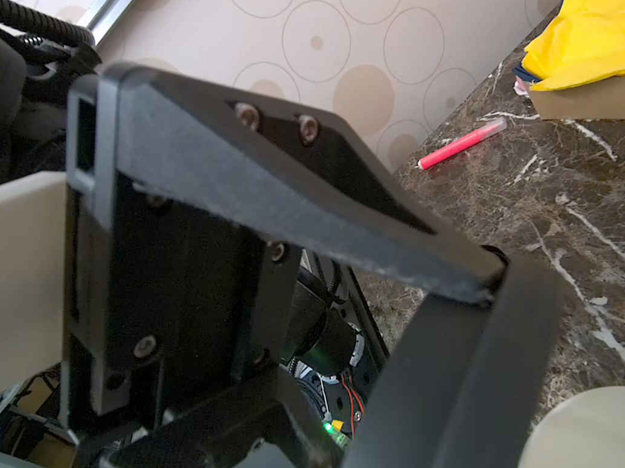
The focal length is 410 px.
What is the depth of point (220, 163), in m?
0.078
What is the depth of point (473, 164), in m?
0.535
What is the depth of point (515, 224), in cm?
42.8
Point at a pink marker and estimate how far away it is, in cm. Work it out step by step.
Pixel: (494, 127)
Opposite edges: (419, 166), (505, 120)
Size in the image = sqrt((505 - 419)**2 + (166 - 120)**2) = 98 px
True size ~ 12.8 cm
Depth = focal length * true size / size in the image = 410 * 12.8 / 98 = 53.6 cm
